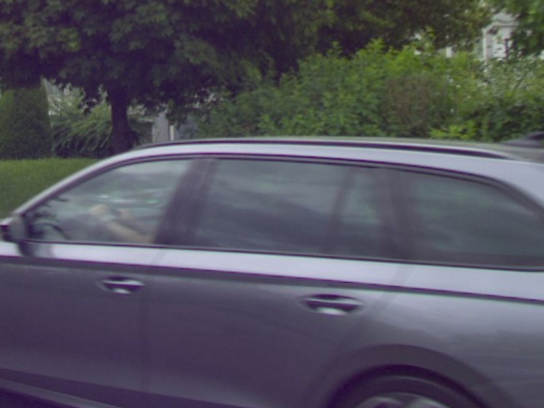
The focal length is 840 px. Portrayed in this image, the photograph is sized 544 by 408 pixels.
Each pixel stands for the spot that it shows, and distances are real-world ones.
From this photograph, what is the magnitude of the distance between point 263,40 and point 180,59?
2078 millimetres

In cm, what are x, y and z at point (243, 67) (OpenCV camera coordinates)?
(-34, -161, 1036)

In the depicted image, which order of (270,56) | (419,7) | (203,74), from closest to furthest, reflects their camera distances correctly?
(203,74) < (270,56) < (419,7)

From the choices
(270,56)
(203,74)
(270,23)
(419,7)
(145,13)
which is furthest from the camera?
(419,7)

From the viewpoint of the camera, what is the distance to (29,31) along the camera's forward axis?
30.2 ft

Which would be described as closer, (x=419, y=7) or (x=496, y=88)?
(x=496, y=88)

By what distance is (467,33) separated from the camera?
1364cm

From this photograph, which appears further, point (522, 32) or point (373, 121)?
point (373, 121)

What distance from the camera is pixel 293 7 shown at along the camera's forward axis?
1038 cm

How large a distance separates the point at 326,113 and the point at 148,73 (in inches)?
83.4

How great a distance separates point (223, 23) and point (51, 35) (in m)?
1.91

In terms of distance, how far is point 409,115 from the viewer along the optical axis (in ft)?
32.2

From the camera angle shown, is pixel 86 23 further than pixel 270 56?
No

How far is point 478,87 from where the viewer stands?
8998mm

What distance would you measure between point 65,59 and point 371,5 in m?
4.45

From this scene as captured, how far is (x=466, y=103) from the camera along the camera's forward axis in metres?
9.70

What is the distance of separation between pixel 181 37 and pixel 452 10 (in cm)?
578

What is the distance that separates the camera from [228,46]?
10780 millimetres

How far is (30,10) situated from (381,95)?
4.02 m

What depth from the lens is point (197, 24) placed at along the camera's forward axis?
367 inches

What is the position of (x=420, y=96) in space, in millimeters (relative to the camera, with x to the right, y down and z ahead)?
(1448, -1068, 8986)

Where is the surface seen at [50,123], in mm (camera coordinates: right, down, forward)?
(-6054, -2120, 22566)

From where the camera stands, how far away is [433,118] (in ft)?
28.6
